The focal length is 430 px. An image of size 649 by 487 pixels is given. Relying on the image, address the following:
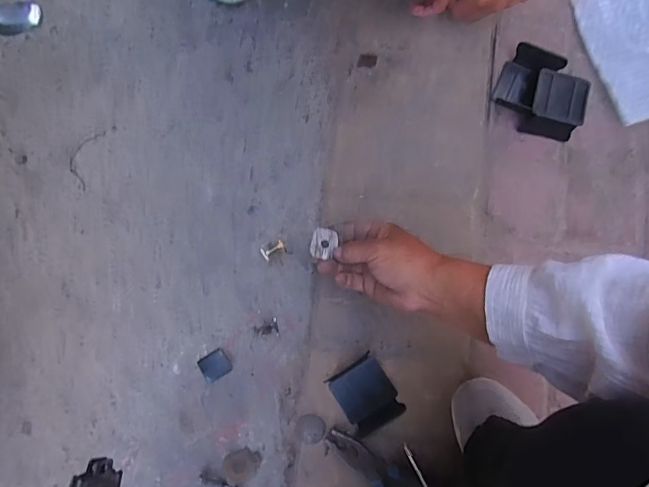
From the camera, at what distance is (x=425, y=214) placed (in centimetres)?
56.8

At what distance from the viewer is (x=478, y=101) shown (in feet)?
1.902

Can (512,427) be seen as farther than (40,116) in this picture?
No

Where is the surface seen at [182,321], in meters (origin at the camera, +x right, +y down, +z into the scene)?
(-0.184, 0.101, 0.556)

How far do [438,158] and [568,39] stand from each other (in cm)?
24.8

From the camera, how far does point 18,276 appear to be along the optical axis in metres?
0.575

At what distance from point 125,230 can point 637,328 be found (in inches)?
21.91

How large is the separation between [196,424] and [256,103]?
1.394 feet

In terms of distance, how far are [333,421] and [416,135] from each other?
1.271 ft

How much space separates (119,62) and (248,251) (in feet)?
1.047

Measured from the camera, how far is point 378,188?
570 mm

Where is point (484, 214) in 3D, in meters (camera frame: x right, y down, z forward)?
(0.210, -0.038, 0.565)

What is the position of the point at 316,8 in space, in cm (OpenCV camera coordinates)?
(-1.1, -32.0, 58.8)

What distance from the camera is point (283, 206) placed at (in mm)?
564

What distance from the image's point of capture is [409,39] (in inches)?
23.22

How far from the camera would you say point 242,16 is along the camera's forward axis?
594 millimetres

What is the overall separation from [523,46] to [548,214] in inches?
8.65

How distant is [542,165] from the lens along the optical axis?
57.2 centimetres

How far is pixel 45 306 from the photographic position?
56.9 cm

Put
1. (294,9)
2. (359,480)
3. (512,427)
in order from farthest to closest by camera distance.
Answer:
(294,9)
(359,480)
(512,427)

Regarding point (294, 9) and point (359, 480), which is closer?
point (359, 480)

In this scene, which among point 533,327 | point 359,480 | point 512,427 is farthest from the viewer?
point 359,480
